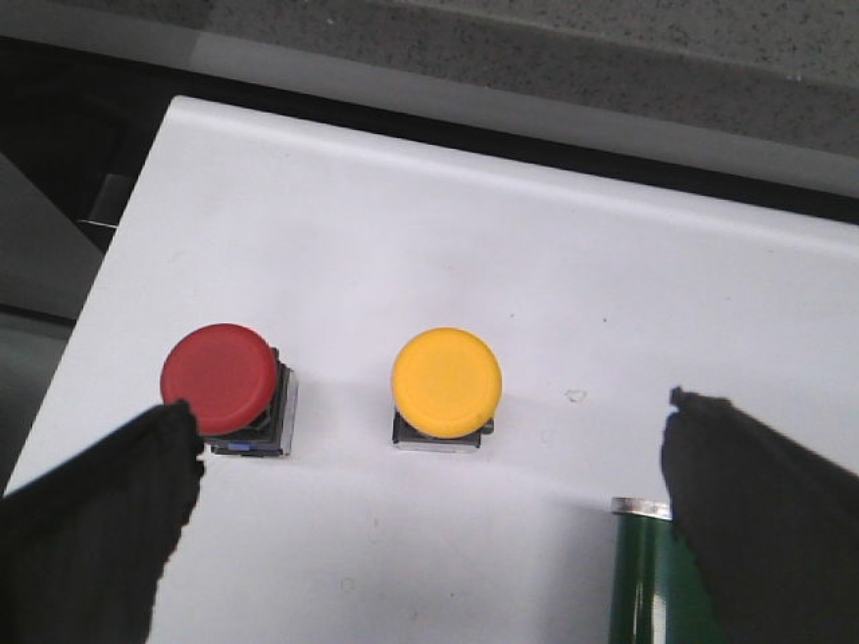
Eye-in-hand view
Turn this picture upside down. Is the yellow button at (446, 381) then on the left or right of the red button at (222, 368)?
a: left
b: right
a
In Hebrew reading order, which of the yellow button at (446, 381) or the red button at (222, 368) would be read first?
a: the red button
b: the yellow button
b
